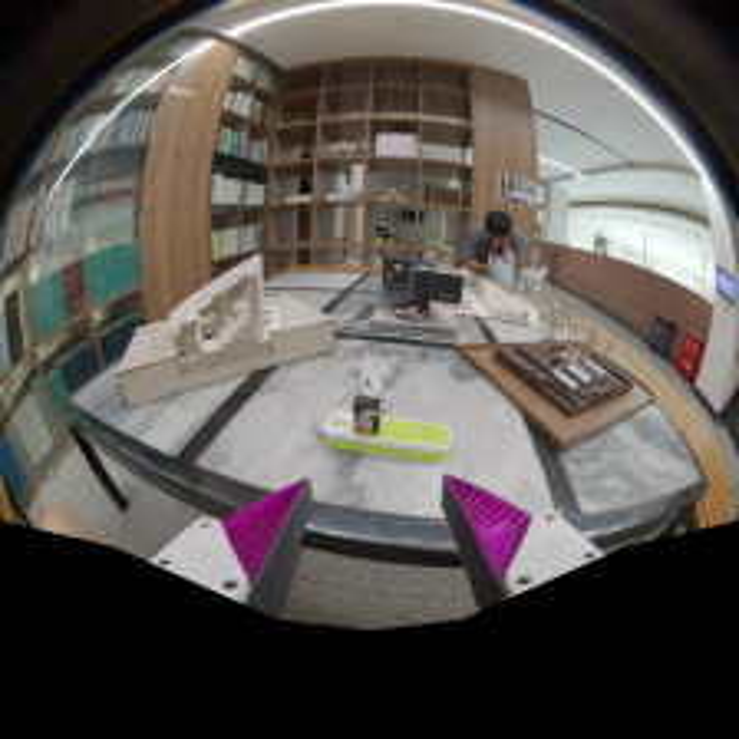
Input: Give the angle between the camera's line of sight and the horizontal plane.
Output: 28°
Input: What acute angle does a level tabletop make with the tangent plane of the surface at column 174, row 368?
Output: 86°
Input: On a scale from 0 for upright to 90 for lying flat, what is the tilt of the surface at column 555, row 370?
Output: 84°
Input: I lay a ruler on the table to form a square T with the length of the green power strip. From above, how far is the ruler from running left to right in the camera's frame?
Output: 82°
